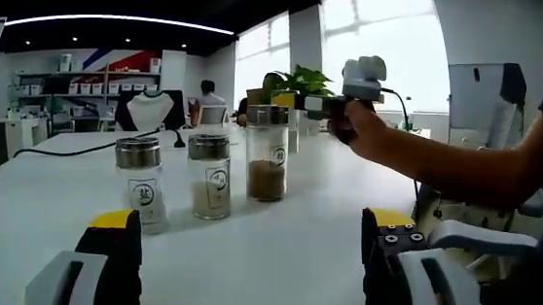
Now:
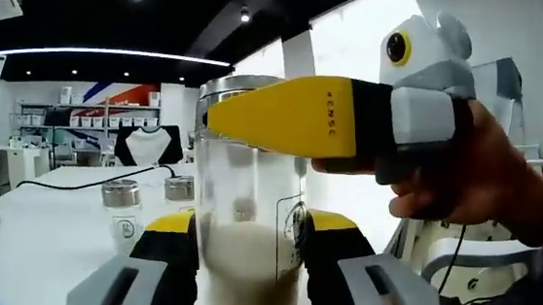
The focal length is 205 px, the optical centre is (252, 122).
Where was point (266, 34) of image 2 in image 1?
[273, 6]
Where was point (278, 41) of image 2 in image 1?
[285, 13]
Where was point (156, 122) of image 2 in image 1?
[156, 88]
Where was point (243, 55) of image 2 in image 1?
[248, 25]
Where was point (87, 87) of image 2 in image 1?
[87, 54]
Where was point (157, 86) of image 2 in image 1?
[158, 53]
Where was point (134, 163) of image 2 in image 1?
[135, 128]
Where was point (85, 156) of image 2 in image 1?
[83, 124]
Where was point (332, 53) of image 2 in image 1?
[340, 30]
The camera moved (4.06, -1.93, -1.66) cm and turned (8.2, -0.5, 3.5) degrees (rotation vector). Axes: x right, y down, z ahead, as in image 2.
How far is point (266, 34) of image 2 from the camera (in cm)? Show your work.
Same point in image 1: (273, 6)
Lens distortion: too large to triangulate
Depth by eye ~ 355.6 cm
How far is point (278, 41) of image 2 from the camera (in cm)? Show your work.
Same point in image 1: (285, 13)
Lens distortion: too large to triangulate
Depth by eye ~ 351.0 cm
